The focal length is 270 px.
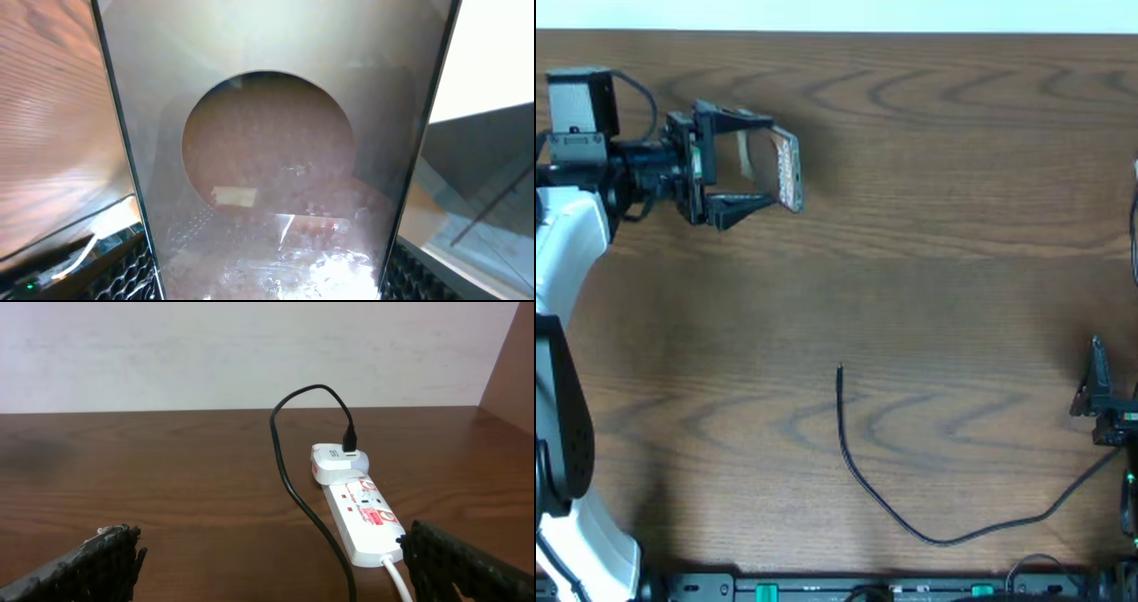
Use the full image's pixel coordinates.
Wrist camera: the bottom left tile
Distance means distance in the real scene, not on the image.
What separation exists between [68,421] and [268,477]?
0.47 meters

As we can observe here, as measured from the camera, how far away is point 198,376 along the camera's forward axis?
1.898 ft

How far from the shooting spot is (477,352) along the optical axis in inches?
23.09

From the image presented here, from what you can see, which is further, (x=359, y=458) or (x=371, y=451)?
(x=371, y=451)

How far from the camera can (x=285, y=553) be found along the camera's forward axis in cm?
28.7

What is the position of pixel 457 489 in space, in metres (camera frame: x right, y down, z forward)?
(0.275, 0.055, 0.382)

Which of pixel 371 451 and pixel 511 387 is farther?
pixel 511 387

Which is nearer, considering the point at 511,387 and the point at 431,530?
the point at 431,530

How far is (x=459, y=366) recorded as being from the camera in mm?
601

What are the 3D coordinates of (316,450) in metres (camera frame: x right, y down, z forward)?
(0.069, 0.000, 0.360)

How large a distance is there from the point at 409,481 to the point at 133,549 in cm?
39.9

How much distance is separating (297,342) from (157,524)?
434 millimetres

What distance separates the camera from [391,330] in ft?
1.81

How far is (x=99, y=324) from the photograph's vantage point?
0.51m

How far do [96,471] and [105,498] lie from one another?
77 mm

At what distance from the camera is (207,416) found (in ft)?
1.94

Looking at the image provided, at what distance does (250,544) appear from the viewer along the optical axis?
0.30 m
